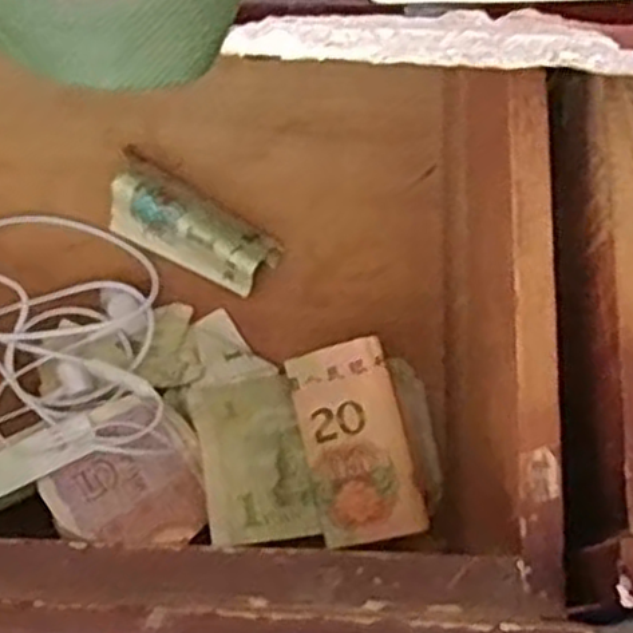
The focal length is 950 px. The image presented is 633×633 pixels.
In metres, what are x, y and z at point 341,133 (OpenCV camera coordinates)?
(0.011, -0.076, 0.399)

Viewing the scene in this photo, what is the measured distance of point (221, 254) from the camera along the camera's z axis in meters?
0.363

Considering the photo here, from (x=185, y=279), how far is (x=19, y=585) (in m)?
0.168

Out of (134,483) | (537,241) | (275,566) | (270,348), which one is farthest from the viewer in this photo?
(270,348)

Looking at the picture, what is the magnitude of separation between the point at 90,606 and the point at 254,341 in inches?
6.22

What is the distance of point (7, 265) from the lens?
1.218 ft

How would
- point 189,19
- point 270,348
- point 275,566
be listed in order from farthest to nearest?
point 270,348, point 275,566, point 189,19

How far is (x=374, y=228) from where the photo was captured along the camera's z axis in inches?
15.23

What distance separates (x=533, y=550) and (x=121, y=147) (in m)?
0.235

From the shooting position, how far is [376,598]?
9.63 inches

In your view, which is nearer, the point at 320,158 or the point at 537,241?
the point at 537,241

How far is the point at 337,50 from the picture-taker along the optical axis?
255 millimetres

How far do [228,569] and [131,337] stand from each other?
14.2 cm

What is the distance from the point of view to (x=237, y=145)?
39.3cm

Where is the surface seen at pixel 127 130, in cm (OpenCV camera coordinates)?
(-7.8, -7.7, 39.2)

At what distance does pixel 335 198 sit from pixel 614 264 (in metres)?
0.147

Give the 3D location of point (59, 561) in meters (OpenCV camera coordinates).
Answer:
(-0.065, 0.062, 0.239)

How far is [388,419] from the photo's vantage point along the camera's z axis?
0.335 meters

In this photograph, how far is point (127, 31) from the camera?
193 mm

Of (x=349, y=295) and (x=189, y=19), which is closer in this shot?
(x=189, y=19)

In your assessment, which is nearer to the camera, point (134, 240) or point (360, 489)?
point (360, 489)

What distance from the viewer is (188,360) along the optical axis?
1.184 ft
